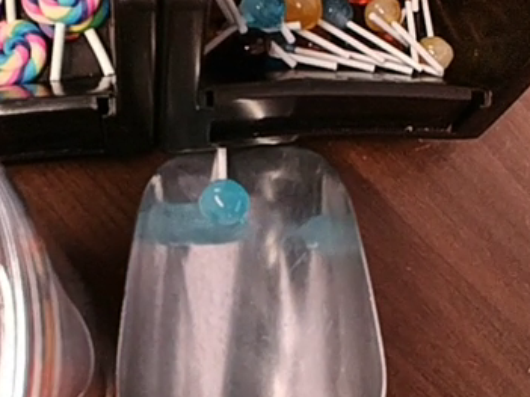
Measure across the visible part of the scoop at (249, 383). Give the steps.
Physical span: about 5.6 cm
Edges: (118, 383), (384, 383)
Apparent span = 384 - 118 = 266 px
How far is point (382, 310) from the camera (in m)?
0.17
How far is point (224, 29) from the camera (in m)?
0.15
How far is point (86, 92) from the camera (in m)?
0.14
